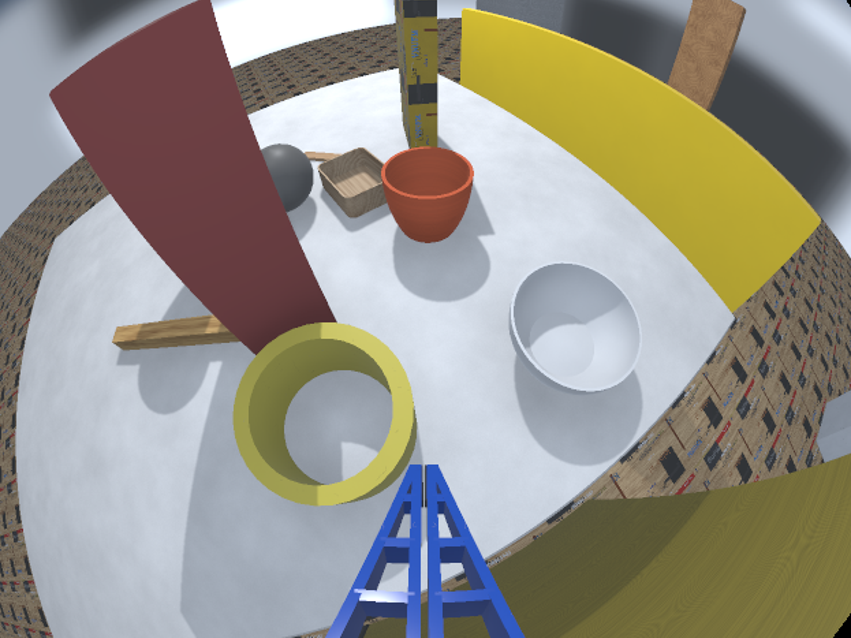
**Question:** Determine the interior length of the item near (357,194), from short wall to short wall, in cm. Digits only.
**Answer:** 6.8

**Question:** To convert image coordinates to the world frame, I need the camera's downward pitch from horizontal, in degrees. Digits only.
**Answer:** 61

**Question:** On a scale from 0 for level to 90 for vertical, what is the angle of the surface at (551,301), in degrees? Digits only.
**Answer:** 41

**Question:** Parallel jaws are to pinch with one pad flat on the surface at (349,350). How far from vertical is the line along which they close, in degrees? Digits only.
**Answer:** 89

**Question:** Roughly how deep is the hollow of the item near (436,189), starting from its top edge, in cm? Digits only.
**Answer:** 5.3

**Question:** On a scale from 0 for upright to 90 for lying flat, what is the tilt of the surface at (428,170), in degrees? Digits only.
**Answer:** 7

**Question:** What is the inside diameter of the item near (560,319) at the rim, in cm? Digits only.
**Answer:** 8.6

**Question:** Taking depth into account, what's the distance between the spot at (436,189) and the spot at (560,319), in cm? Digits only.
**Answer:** 15.2

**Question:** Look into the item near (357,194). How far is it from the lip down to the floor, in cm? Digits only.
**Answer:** 2.3

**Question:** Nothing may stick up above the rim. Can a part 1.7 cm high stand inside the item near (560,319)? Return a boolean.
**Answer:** True

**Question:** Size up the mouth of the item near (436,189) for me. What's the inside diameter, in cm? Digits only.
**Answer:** 6.3

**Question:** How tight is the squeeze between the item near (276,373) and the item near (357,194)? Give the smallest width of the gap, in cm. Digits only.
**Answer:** 13.2

